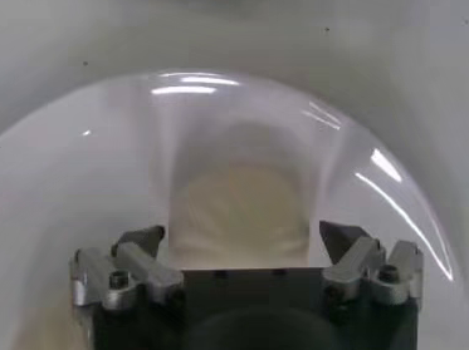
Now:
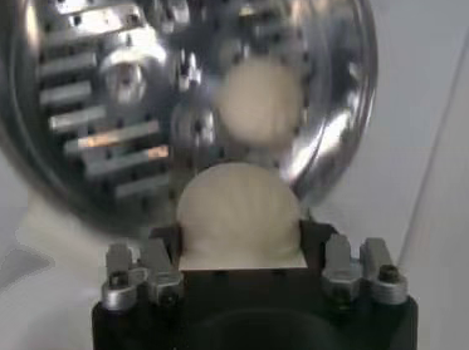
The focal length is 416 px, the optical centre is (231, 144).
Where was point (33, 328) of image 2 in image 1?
[46, 239]
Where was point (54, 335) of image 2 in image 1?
[89, 243]
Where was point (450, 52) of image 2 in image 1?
out of view
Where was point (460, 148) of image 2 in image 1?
out of view
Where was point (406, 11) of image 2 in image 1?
out of view
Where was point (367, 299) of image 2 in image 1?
on the gripper
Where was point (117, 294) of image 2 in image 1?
on the gripper
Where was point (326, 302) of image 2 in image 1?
on the gripper
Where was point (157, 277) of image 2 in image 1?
on the gripper
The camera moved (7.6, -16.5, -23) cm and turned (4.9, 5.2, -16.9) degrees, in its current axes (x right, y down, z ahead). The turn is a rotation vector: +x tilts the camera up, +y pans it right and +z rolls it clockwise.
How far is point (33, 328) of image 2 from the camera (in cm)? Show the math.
In image 1: (46, 239)
Lens distortion: small
With the camera's turn undone = (46, 239) rotated by (-4.9, -5.2, 16.9) degrees = (-32, 214)
Parallax in y = 214 - 328 = -114 px
Pixels from centre = 214 - 144 = 70 px
Depth = (focal length * move down - pixels from centre * move ahead) / parallax = (416 * (-16.5) - 70 * (-23)) / (-114) = (-6864 - (-1610)) / (-114) = -5254 / (-114) = 46.1 cm
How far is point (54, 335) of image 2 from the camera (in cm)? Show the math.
In image 1: (89, 243)
Lens distortion: small
With the camera's turn undone = (89, 243) rotated by (-4.9, -5.2, 16.9) degrees = (13, 231)
Parallax in y = 231 - 335 = -104 px
Pixels from centre = 231 - 144 = 87 px
Depth = (focal length * move down - pixels from centre * move ahead) / parallax = (416 * (-16.5) - 87 * (-23)) / (-104) = (-6864 - (-2001)) / (-104) = -4863 / (-104) = 46.8 cm
